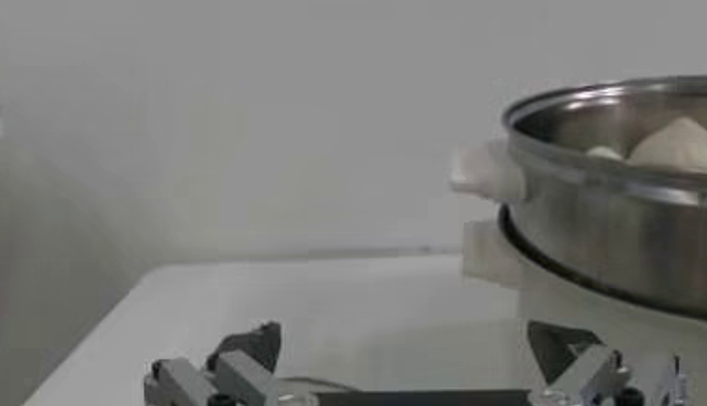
depth of the spot at (x=552, y=131)
Measure in centimetres. Leave out the unit.
Answer:
46
How far away from the viewer does the spot at (x=81, y=302) sit in centimetres? Leave out the unit.
Answer:
83
Estimate depth: the spot at (x=423, y=363). Measure in centimetres. Leave out the unit.
Answer:
53
